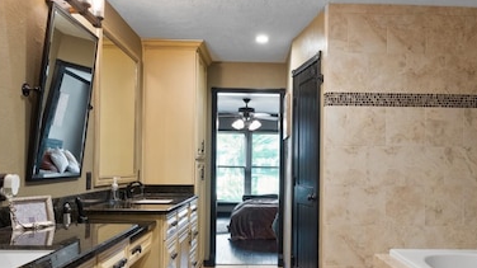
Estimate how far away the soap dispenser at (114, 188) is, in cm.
344.7
